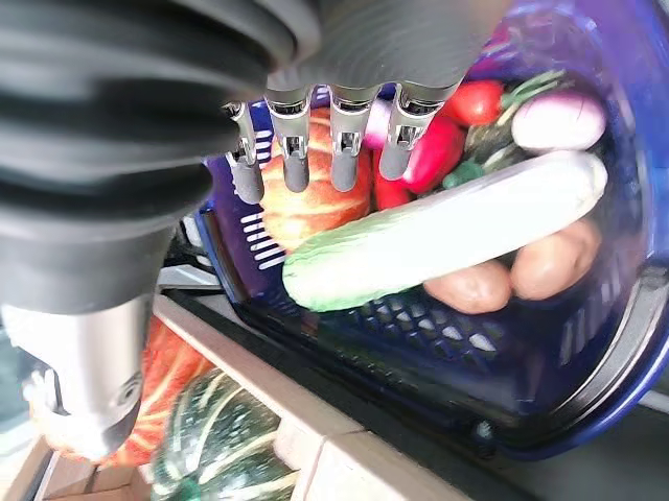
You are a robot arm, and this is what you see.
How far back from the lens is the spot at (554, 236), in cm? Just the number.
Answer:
31.8
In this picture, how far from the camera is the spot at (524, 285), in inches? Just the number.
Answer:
13.8
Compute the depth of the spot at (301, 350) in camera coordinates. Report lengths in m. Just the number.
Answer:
0.420
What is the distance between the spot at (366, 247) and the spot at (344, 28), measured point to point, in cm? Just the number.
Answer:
29.7
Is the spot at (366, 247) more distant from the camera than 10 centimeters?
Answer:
yes
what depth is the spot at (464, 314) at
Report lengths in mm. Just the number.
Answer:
405
